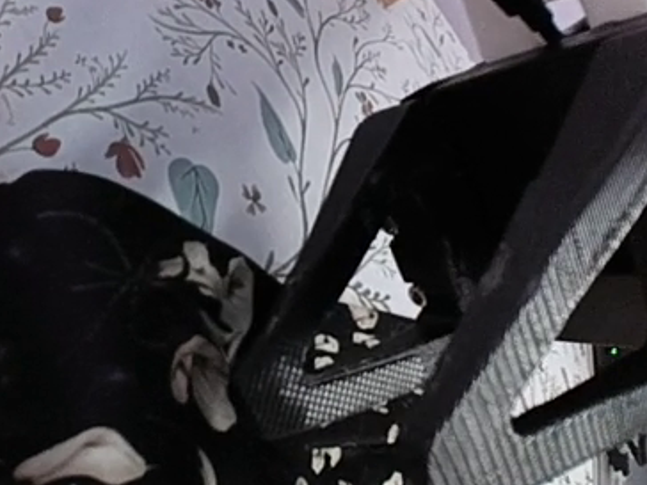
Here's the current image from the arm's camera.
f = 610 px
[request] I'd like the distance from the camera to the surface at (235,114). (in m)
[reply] 0.201 m.
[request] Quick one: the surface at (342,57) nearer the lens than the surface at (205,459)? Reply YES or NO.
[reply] NO.
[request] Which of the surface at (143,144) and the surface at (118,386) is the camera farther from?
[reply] The surface at (143,144).
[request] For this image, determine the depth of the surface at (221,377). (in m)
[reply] 0.091 m.
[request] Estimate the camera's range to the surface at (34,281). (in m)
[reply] 0.076 m.
